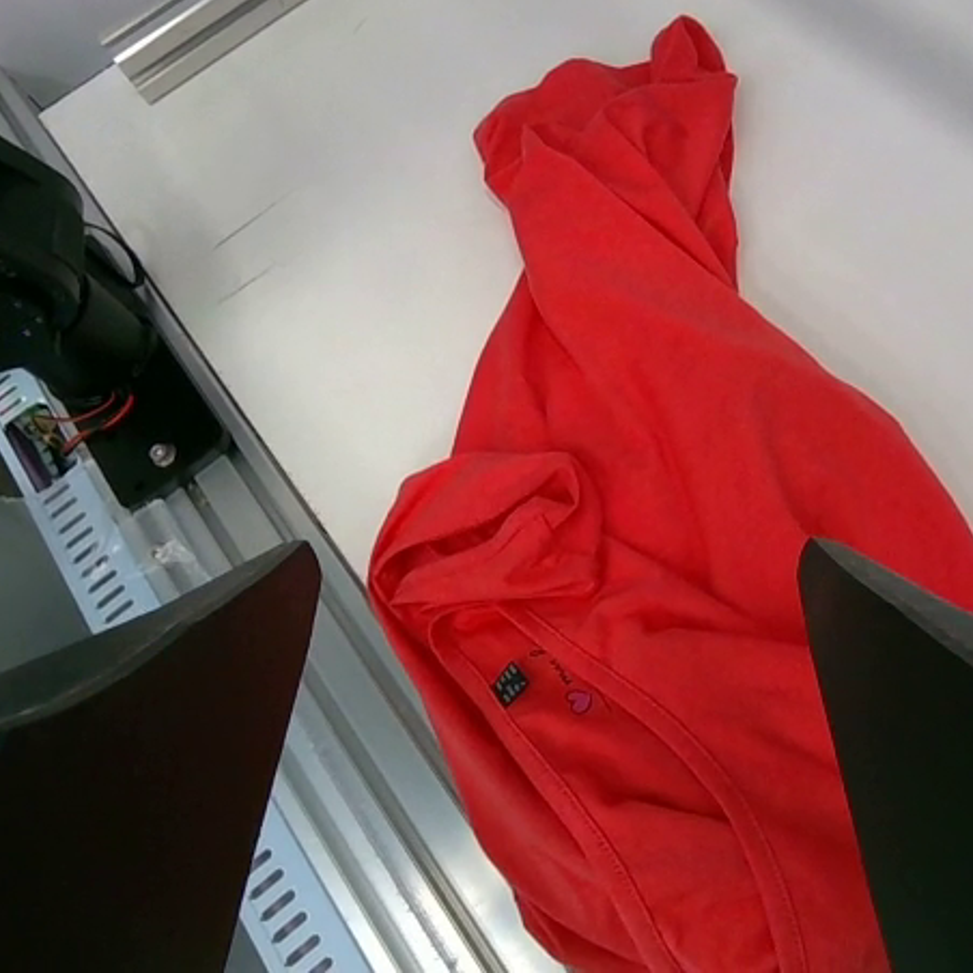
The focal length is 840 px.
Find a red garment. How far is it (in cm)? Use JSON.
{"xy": [586, 597], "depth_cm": 37.9}
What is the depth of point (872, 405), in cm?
39.4
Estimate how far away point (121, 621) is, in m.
0.445
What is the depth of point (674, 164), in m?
0.466
